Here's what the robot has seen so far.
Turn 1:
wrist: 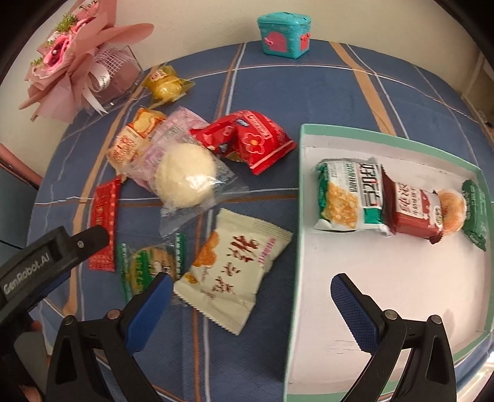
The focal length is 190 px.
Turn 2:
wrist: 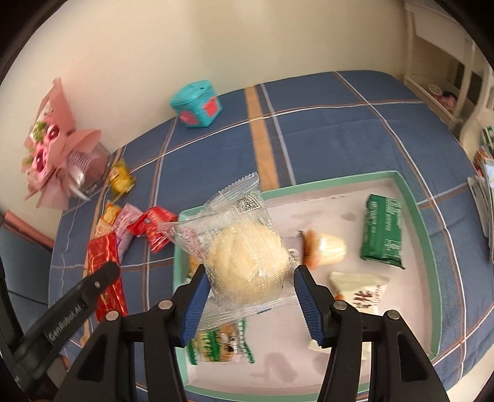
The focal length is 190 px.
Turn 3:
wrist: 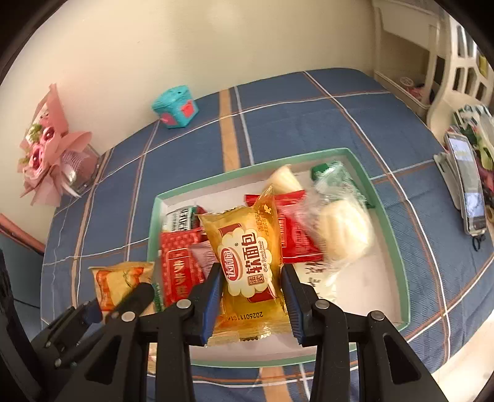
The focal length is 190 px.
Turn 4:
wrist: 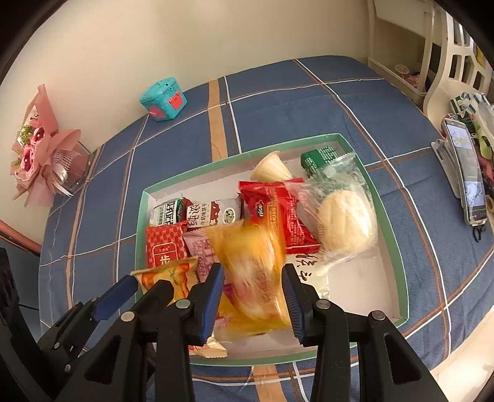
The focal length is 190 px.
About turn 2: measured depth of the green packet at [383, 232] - 16.1 cm
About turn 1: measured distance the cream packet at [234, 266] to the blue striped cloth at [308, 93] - 22.8 cm
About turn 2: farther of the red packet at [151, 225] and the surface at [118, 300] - the red packet at [151, 225]
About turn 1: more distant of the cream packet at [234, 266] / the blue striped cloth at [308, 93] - the blue striped cloth
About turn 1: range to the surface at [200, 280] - 13.7 cm
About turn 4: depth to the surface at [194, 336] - 6.2 cm
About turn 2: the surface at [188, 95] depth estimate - 29.7 cm
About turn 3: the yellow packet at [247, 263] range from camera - 10.8 cm
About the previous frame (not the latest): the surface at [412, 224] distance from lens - 18.1 cm
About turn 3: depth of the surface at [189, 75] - 37.8 cm
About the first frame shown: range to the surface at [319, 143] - 16.4 cm
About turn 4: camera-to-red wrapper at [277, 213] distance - 16.0 cm
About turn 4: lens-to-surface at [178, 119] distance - 35.7 cm
